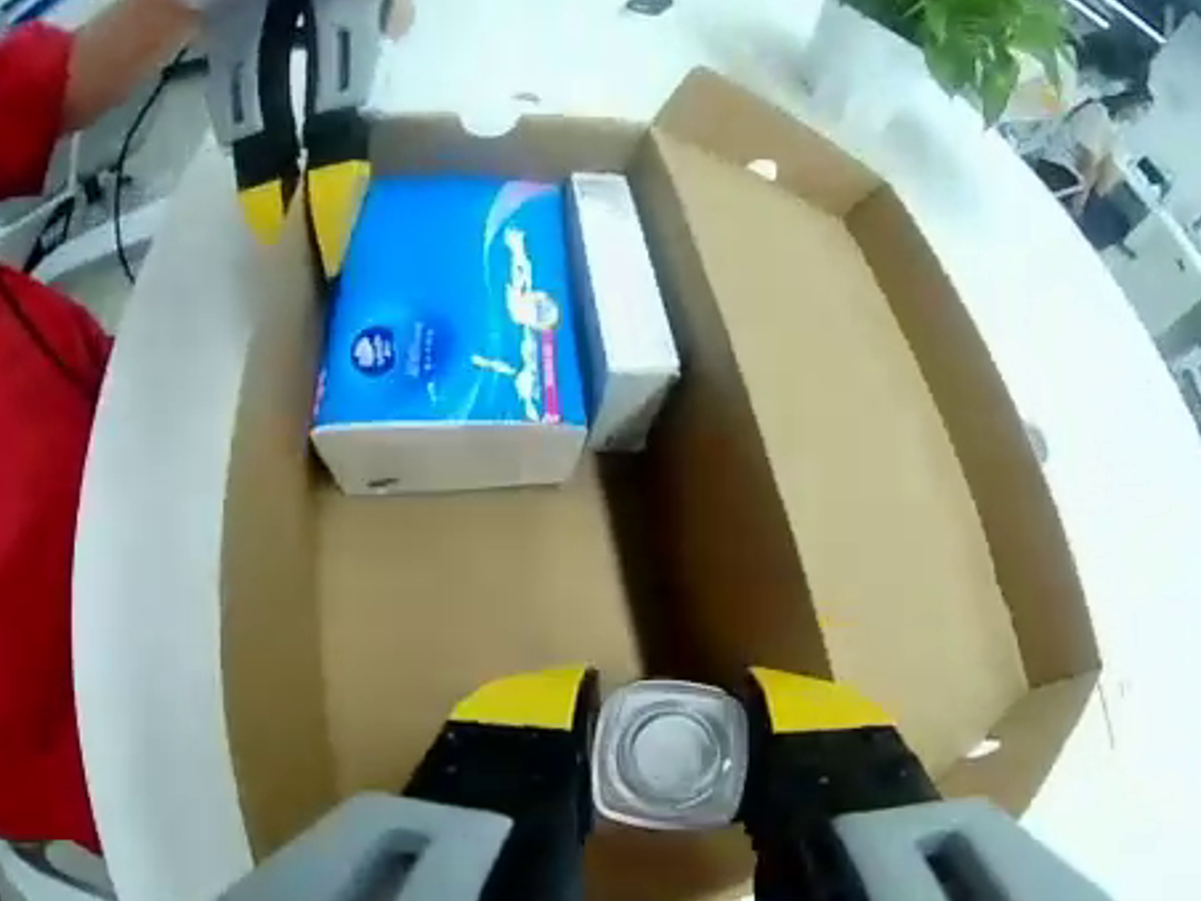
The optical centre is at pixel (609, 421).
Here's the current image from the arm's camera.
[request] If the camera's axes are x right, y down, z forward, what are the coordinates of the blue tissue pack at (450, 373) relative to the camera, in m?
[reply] (-0.069, -0.018, 0.184)
